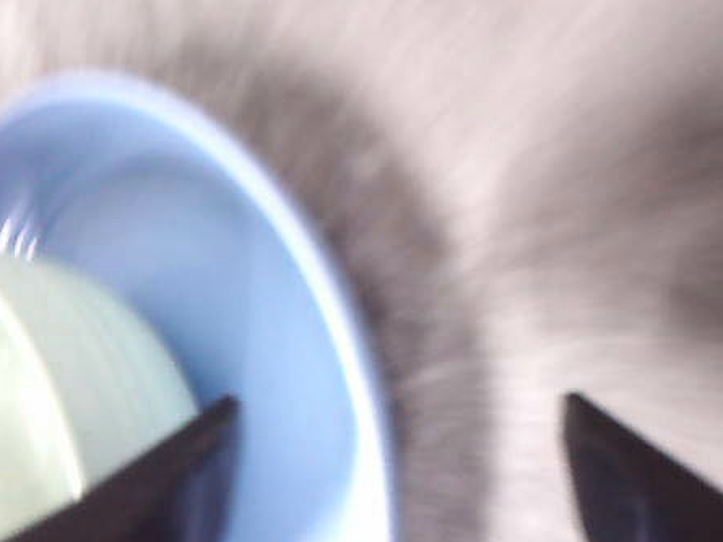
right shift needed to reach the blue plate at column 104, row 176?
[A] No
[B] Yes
A
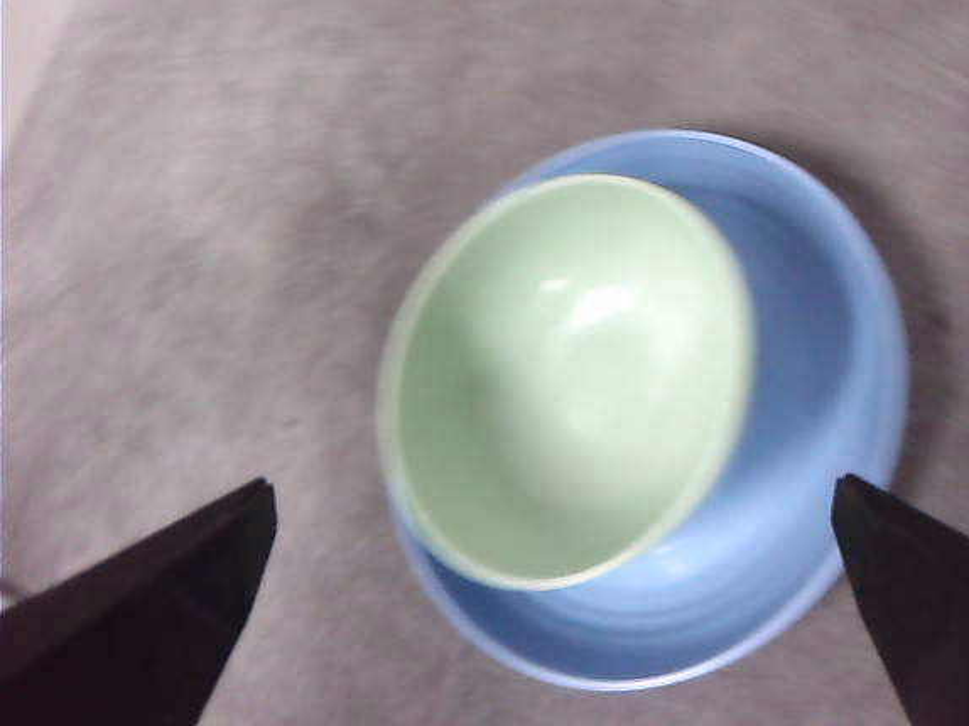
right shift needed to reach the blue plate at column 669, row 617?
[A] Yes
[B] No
A
